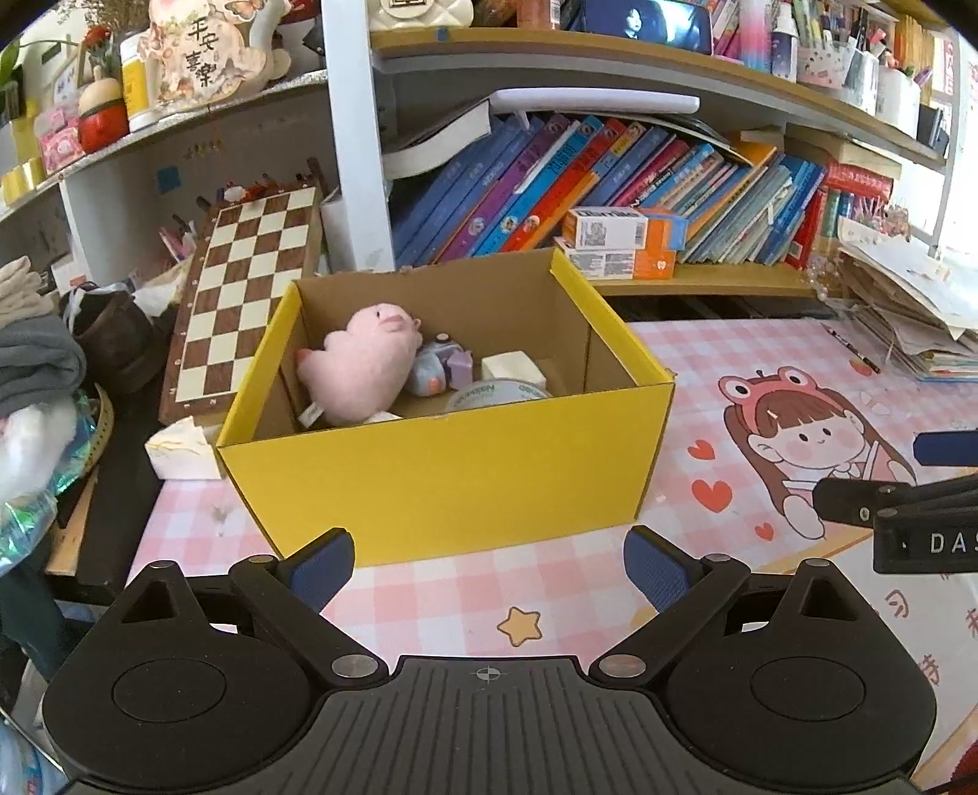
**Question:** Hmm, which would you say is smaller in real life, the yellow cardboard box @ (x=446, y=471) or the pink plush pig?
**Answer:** pink plush pig

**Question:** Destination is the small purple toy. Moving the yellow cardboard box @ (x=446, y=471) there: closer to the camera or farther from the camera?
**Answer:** farther

